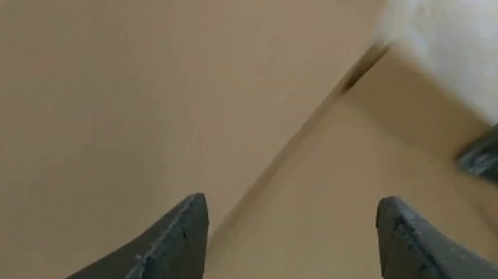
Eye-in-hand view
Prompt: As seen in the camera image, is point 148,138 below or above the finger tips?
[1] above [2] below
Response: [1]

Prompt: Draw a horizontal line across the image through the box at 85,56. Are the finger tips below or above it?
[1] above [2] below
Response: [2]

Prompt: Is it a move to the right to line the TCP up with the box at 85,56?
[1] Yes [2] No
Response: [2]

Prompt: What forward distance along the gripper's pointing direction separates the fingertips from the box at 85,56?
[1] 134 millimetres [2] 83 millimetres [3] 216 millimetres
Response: [1]

